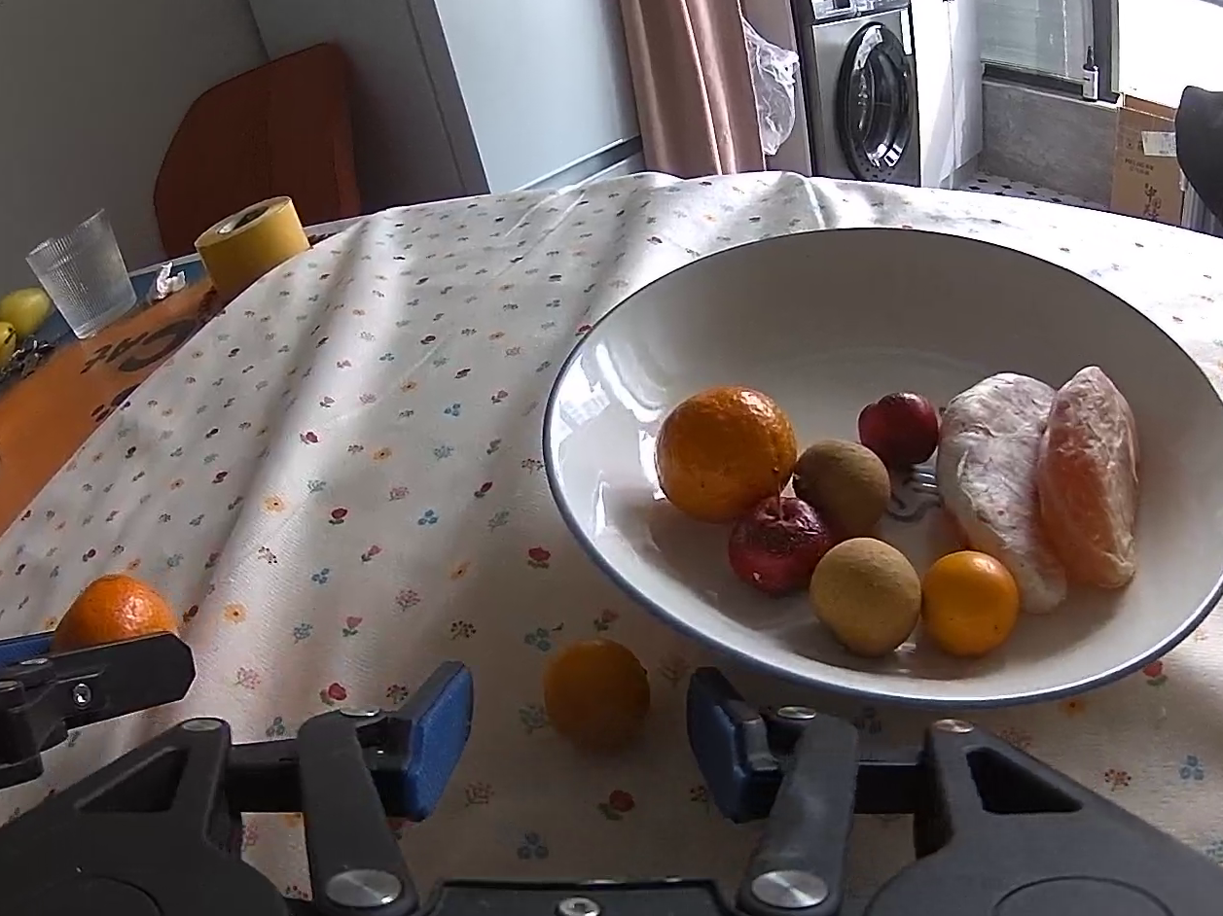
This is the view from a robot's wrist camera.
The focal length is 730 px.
Suppose the yellow tape roll gets nudged to the left in the picture; would it end up more centred?
Options: no | yes
no
Suppose wrapping paper unrolled sideways across the frame reached the yellow tape roll first and the small orange seen at 728,445 second. Which edge, right or left, did it start at?
Options: right | left
left
If a cord tied at the lens exactly reached the red fruit seen at 781,537, would it be too short for the yellow tape roll?
Options: yes | no
yes
Which way, left or right, should the bowl seen at 841,318 be pushed, as seen from the camera, to bring it to the middle of the picture?
Options: left | right
left
Where would the bowl seen at 841,318 land, top or bottom, once the image is given a quarter-turn counterclockwise?
Options: top | bottom
top
If a function returns true when its first argument is nearer the camera, does `check(the small orange seen at 728,445, the yellow tape roll)` return true?
Options: yes | no
yes
